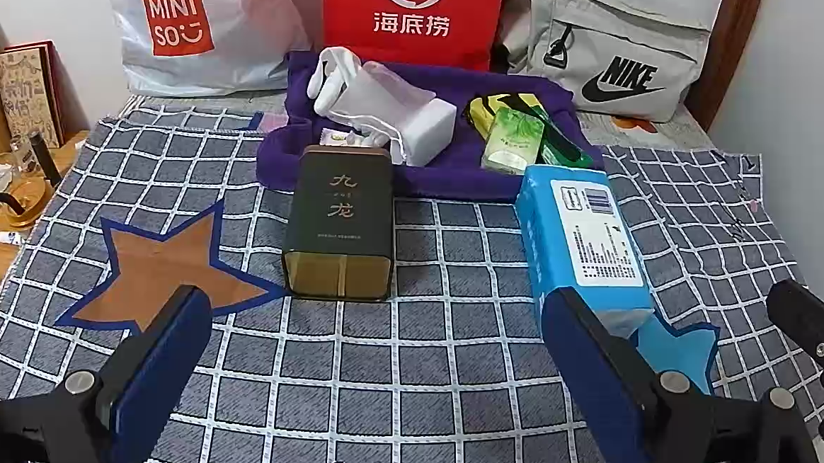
Operator: Trimming one side off the image so that the grey Nike pouch stays in, which side goes, the right or left?
Robot: Left.
Operator: For the shortest reach from an image edge to the grey Nike pouch, should the arm enter from the right or left edge?
Robot: Right.
